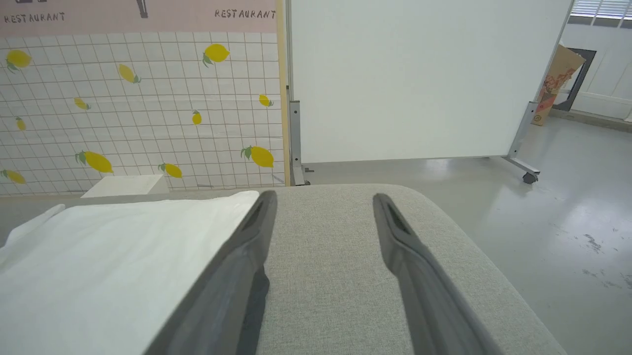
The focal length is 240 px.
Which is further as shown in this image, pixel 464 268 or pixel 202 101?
pixel 202 101

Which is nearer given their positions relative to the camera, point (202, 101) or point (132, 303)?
point (132, 303)

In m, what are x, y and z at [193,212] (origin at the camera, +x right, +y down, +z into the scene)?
(-0.186, 0.054, 0.371)

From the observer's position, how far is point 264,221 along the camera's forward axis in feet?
0.297

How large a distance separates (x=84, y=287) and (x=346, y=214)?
334 mm

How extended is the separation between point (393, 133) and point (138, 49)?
0.995 meters

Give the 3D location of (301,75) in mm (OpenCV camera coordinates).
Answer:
(-53, -397, 942)

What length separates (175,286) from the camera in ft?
0.846

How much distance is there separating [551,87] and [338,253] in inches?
98.02

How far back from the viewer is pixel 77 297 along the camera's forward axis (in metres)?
0.243

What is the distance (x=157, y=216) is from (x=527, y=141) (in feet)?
6.908

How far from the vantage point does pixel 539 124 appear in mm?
1951

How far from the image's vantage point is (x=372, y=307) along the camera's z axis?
0.251m

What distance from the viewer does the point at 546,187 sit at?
1116 mm

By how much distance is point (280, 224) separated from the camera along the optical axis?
14.12 inches

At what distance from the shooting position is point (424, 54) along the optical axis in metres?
0.959

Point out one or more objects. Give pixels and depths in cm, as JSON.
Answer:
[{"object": "grey floor", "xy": [568, 197], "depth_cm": 103.6}]

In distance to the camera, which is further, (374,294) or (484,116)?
(484,116)
